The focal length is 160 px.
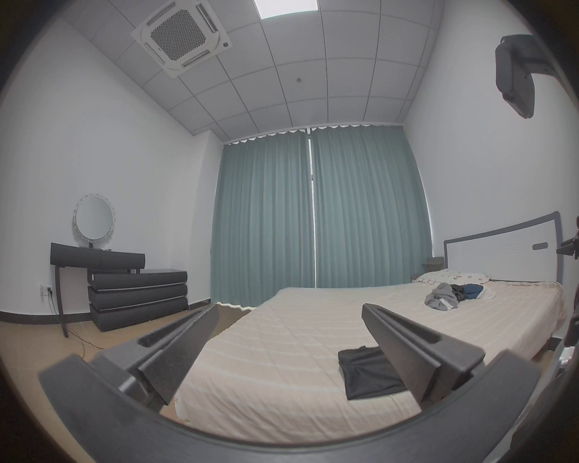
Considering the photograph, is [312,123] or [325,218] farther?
[312,123]

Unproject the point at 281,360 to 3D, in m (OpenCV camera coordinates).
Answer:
(-0.022, 0.415, 0.419)

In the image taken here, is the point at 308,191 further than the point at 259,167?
No

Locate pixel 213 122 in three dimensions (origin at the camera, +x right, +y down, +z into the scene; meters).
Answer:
(-1.248, -1.828, 2.137)

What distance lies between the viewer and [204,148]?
2.252 m

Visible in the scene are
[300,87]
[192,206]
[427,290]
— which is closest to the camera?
[427,290]

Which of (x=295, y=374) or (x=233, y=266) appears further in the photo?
(x=233, y=266)

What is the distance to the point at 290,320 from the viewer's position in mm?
773

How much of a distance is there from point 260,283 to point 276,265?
0.350m

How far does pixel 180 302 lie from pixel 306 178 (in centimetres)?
244.7

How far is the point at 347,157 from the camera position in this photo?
216.6cm

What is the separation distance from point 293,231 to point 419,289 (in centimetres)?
161.6

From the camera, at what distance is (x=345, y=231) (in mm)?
2005

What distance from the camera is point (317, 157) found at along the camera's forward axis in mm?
2255

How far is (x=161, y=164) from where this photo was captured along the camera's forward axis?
1.814 meters

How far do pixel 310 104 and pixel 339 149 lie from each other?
0.816 m

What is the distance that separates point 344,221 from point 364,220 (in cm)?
26.8

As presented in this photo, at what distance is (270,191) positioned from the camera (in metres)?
2.331

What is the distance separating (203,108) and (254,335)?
9.363ft

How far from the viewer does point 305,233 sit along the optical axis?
6.918ft

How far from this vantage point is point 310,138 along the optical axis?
234.1 centimetres

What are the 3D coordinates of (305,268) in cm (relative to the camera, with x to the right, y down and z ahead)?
(23.1, 48.7, 203.1)

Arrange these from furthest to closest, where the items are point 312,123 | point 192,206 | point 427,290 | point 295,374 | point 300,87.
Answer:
1. point 312,123
2. point 192,206
3. point 300,87
4. point 427,290
5. point 295,374
